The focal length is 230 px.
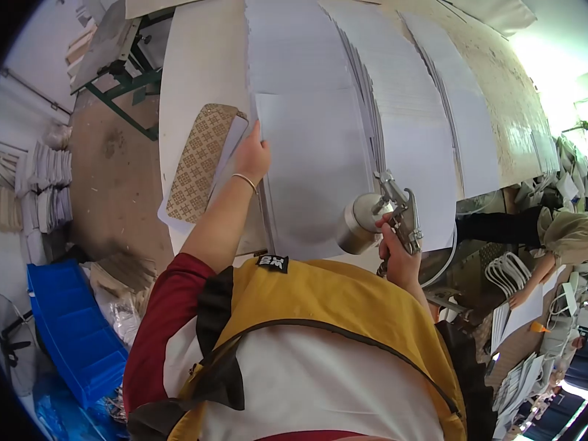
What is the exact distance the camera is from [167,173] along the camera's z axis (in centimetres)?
50.0

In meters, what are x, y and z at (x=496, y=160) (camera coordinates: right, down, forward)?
(0.817, -0.244, 0.615)

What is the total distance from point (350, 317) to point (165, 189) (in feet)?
1.67

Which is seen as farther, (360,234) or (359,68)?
(359,68)

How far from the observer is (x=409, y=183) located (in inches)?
20.64

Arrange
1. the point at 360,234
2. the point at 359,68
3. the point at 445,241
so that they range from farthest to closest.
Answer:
the point at 445,241
the point at 359,68
the point at 360,234

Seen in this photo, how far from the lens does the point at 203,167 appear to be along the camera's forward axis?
1.658ft

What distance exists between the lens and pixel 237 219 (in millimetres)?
378

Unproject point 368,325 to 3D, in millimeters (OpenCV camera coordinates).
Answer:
(77, 112, 212)

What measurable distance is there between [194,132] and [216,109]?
0.266ft

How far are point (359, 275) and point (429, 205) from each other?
1.320 feet

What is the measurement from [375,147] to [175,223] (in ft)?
1.80

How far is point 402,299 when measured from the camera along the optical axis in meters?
0.25

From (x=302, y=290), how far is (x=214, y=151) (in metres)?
0.42

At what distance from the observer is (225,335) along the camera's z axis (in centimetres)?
18.1

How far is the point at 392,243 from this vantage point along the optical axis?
1.072 feet

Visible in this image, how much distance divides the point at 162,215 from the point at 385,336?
537mm

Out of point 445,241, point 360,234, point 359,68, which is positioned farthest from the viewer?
point 445,241

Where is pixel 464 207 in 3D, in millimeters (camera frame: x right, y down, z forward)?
(1291, -90, 1360)

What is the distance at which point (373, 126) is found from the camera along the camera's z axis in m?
0.54

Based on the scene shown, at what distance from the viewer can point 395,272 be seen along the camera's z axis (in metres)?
0.32
